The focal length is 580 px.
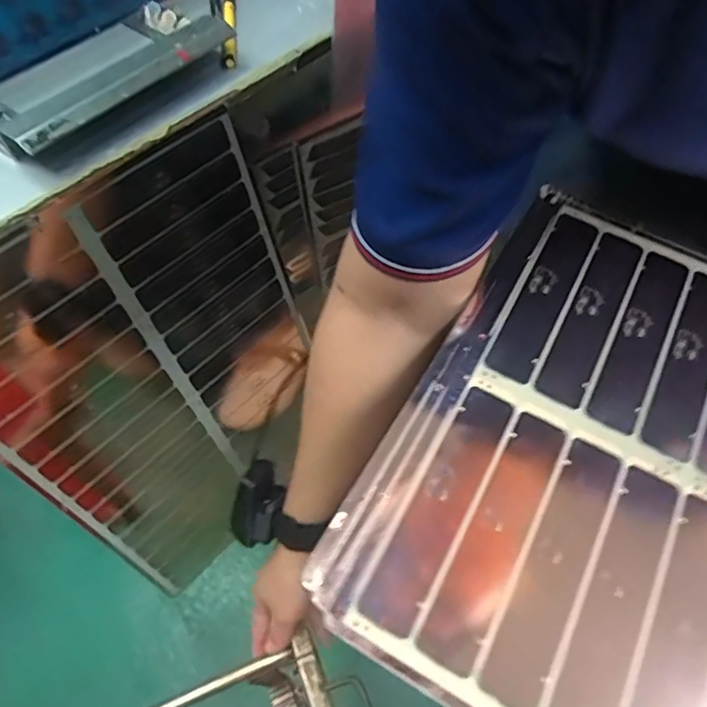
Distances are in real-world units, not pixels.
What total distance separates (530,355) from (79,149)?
1.178ft

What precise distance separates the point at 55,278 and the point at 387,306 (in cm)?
26.3

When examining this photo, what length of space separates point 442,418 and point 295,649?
309 millimetres

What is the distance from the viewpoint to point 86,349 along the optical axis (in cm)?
50.5

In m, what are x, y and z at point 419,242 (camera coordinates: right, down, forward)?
(0.035, -0.059, 0.306)

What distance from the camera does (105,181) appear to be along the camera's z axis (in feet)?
1.449

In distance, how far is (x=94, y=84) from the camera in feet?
1.415

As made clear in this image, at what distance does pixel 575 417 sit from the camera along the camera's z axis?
12.95 inches

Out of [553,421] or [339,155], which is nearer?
[553,421]

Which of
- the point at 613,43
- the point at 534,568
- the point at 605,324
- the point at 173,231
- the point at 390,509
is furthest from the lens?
the point at 534,568

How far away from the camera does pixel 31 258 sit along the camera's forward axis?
1.418ft

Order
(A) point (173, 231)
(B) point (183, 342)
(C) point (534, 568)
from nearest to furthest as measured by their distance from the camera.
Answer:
(A) point (173, 231)
(B) point (183, 342)
(C) point (534, 568)

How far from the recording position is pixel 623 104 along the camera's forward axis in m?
0.264

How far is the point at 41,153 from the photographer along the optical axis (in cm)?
41.7

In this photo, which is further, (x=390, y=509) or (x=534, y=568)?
(x=534, y=568)

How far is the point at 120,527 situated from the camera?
2.103ft

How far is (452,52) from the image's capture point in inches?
9.46

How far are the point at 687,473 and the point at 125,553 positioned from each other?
581 millimetres

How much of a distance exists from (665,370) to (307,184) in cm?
41.9

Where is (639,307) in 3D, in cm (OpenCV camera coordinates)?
(18.1, -2.9, 36.1)

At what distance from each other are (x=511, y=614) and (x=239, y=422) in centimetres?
63.4

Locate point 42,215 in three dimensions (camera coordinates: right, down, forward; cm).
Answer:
(-21.9, -9.8, 42.0)

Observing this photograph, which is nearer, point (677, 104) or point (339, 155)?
point (677, 104)
